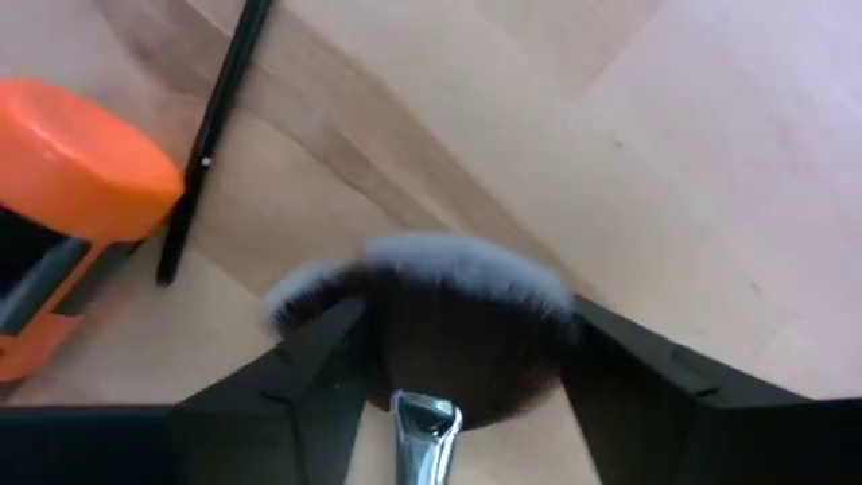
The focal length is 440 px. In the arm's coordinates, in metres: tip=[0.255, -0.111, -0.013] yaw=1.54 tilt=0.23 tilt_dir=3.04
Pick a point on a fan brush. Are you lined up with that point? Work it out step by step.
Fan brush: at (451, 318)
Where the gripper would land: (471, 314)
Gap right in the image ≈ -0.006 m
Gap up in the image ≈ 0.003 m
Image right, in the arm's axes = (cos(yaw), sin(yaw)) = (cos(1.54), sin(1.54)) = (0.031, 1.000)
Image up, in the arm's axes = (-sin(yaw), cos(yaw)) = (-1.000, 0.031)
Move = gap right × image right + gap up × image up = -0.006 × (0.031, 1.000) + 0.003 × (-1.000, 0.031) = (-0.003, -0.006) m
Target = tip + move = (0.255, -0.111) + (-0.003, -0.006) = (0.252, -0.117) m
Distance to move = √((-0.003)² + (-0.006)²) = 0.007 m
Lined up (within 0.02 m)? 0.007 < 0.02, so yes
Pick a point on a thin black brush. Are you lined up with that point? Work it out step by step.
Thin black brush: at (209, 134)
Where the gripper would land: (471, 314)
Gap right in the image ≈ -0.059 m
Gap up in the image ≈ 0.042 m
Image right, in the arm's axes = (cos(yaw), sin(yaw)) = (cos(1.54), sin(1.54)) = (0.031, 1.000)
Image up, in the arm's axes = (-sin(yaw), cos(yaw)) = (-1.000, 0.031)
Move = gap right × image right + gap up × image up = -0.059 × (0.031, 1.000) + 0.042 × (-1.000, 0.031) = (-0.044, -0.058) m
Target = tip + move = (0.255, -0.111) + (-0.044, -0.058) = (0.211, -0.169) m
Distance to move = √((-0.044)² + (-0.058)²) = 0.073 m
Lined up (within 0.02 m)? 0.073 ≥ 0.02, so no
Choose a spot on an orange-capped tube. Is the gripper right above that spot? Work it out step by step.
Orange-capped tube: at (68, 216)
Where the gripper would land: (471, 314)
Gap right in the image ≈ -0.072 m
Gap up in the image ≈ 0.026 m
Image right, in the arm's axes = (cos(yaw), sin(yaw)) = (cos(1.54), sin(1.54)) = (0.031, 1.000)
Image up, in the arm's axes = (-sin(yaw), cos(yaw)) = (-1.000, 0.031)
Move = gap right × image right + gap up × image up = -0.072 × (0.031, 1.000) + 0.026 × (-1.000, 0.031) = (-0.028, -0.071) m
Target = tip + move = (0.255, -0.111) + (-0.028, -0.071) = (0.227, -0.182) m
Distance to move = √((-0.028)² + (-0.071)²) = 0.076 m
Lined up (within 0.02 m)? 0.076 ≥ 0.02, so no
